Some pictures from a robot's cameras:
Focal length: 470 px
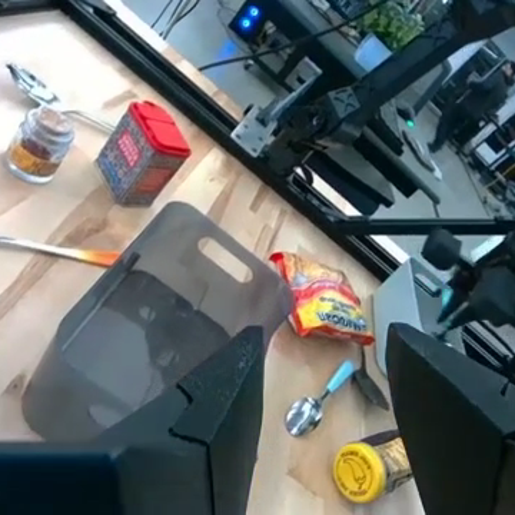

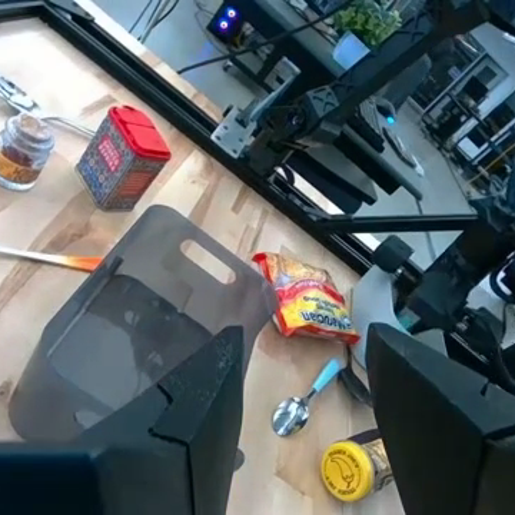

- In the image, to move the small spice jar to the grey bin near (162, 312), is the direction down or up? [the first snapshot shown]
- down
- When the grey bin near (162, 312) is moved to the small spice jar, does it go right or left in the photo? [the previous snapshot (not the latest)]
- left
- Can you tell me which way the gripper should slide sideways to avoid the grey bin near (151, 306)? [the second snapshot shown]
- right
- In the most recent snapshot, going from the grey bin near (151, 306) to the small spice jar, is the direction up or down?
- up
